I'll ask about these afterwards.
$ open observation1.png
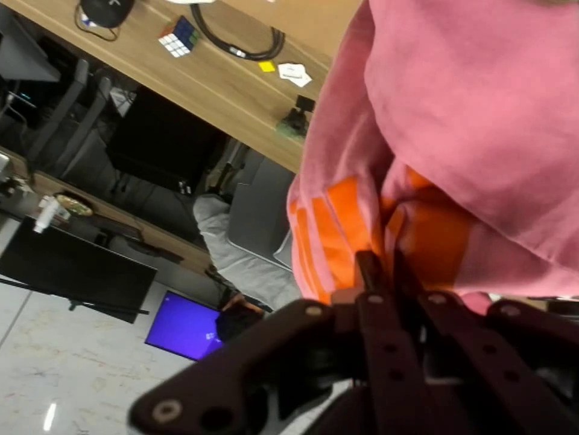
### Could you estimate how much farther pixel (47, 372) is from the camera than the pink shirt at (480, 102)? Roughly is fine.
About 2.7 meters further away.

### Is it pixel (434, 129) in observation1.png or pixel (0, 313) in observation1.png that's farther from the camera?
Pixel (0, 313) in observation1.png sits farther back.

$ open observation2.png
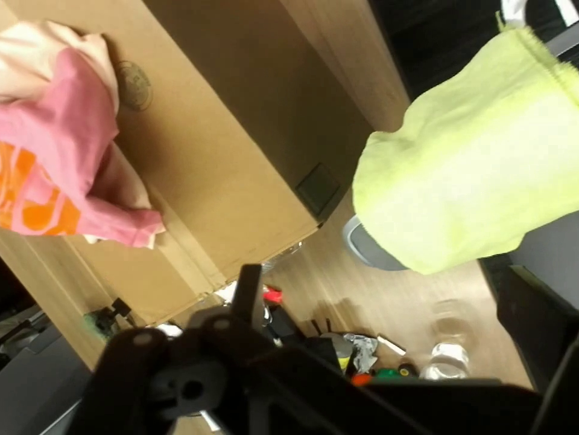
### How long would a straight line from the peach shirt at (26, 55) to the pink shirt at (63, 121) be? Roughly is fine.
approx 0.1 meters

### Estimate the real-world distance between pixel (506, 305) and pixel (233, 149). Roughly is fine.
roughly 0.3 meters

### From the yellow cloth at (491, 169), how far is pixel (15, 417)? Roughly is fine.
About 1.7 meters apart.

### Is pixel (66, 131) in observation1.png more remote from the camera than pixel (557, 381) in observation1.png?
Yep.

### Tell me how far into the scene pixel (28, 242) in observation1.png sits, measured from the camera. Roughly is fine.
2.8 meters, roughly.

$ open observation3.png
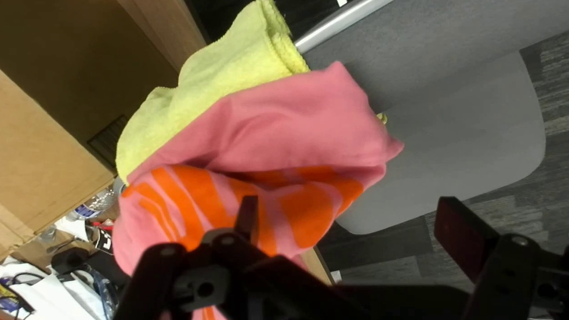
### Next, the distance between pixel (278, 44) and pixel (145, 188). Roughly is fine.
Around 0.1 meters.

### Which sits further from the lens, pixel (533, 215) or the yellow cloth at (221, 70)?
I think pixel (533, 215).

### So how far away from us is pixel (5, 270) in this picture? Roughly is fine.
Close to 0.9 meters.

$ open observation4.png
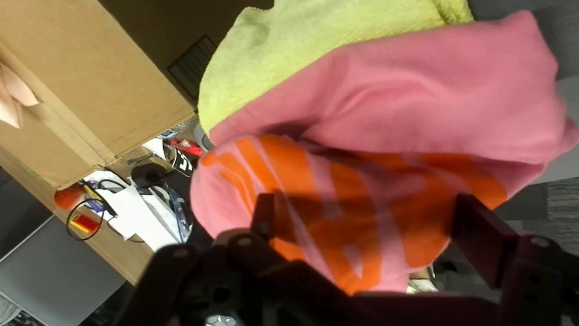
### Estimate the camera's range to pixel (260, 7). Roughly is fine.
I'd say 0.5 meters.

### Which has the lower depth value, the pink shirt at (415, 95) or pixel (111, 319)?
The pink shirt at (415, 95) is nearer.

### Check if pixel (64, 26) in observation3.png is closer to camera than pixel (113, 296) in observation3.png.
Yep.

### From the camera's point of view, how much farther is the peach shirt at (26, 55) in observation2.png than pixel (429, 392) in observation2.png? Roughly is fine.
Just about 0.4 meters.

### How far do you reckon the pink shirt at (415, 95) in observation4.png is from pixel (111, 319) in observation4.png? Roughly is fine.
My estimate is 3.8 meters.

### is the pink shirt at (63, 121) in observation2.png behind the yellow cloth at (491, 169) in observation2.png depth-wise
Yep.

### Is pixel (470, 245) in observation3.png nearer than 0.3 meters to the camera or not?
Yep.

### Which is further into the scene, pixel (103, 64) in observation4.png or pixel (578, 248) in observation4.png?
That would be pixel (578, 248) in observation4.png.

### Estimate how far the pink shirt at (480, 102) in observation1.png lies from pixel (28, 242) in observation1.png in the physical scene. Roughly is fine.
Roughly 3.1 meters in a straight line.

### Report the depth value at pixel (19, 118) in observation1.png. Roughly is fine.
It's about 2.6 meters away.

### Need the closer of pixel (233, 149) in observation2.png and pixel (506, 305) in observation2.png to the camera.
Pixel (506, 305) in observation2.png, I think.

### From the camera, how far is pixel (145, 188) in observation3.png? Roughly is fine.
About 0.2 meters.

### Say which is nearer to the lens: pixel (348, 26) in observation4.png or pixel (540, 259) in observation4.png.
Pixel (540, 259) in observation4.png is in front.

